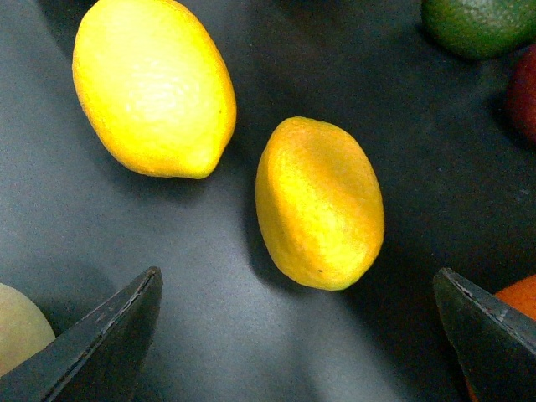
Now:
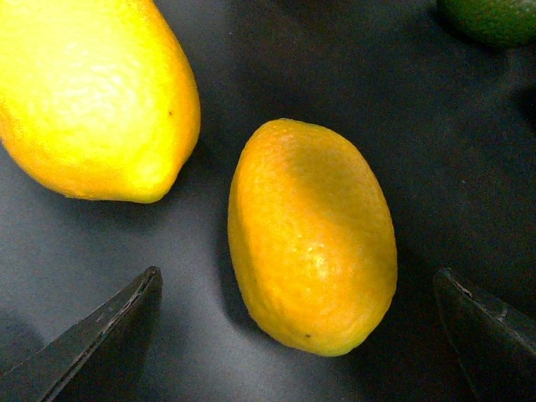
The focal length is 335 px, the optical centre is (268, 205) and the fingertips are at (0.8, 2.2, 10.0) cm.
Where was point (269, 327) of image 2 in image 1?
[291, 268]
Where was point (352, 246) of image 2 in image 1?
[352, 207]
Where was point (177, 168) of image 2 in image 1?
[221, 152]
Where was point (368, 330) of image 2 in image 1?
[363, 269]
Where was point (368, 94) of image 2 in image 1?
[364, 96]
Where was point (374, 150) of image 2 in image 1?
[369, 141]
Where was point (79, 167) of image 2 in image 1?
[155, 150]
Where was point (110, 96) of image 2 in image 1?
[182, 99]
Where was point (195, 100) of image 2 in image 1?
[234, 101]
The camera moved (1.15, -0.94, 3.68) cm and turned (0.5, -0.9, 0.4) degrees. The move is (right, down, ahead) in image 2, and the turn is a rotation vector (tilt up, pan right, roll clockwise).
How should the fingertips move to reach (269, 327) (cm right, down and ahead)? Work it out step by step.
Match in image 1: (291, 268)
Lens distortion: small
Corrected for the turn = (291, 268) rotated by (-0.5, 0.9, -0.4) degrees = (297, 271)
Parallax in y = 271 - 327 = -56 px
Pixels from centre = 271 - 205 = 66 px
Depth = (focal length · move down - pixels from centre · move ahead) / parallax = (335 · (-0.94) - 66 · 3.68) / (-56) = (-314.9 - 242.88) / (-56) = -557.78 / (-56) = 10.0 cm
Right of the camera = (x - centre x) · depth / focal length = (269 - 268) · 10.0 / 335 = 0.0 cm
Down from the camera = (y - centre y) · depth / focal length = (327 - 205) · 10.0 / 335 = 3.6 cm
From the fingertips = (right, down, depth) - fingertips = (0.0, 3.6, 10.0) - (0.8, 2.2, 10.0) = (-0.8, 1.4, 0.0) cm
Between the fingers? maybe
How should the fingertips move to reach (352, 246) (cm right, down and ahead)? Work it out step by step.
Match in image 1: (352, 207)
Lens distortion: small
Corrected for the turn = (352, 207) rotated by (-0.5, 0.9, -0.4) degrees = (358, 209)
Parallax in y = 209 - 246 = -37 px
Pixels from centre = 209 - 205 = 4 px
Depth = (focal length · move down - pixels from centre · move ahead) / parallax = (335 · (-0.94) - 4 · 3.68) / (-37) = (-314.9 - 14.72) / (-37) = -329.62 / (-37) = 8.9 cm
Right of the camera = (x - centre x) · depth / focal length = (352 - 268) · 8.9 / 335 = 2.2 cm
Down from the camera = (y - centre y) · depth / focal length = (246 - 205) · 8.9 / 335 = 1.1 cm
From the fingertips = (right, down, depth) - fingertips = (2.2, 1.1, 8.9) - (0.8, 2.2, 10.0) = (1.4, -1.1, -1.1) cm
Between the fingers? maybe
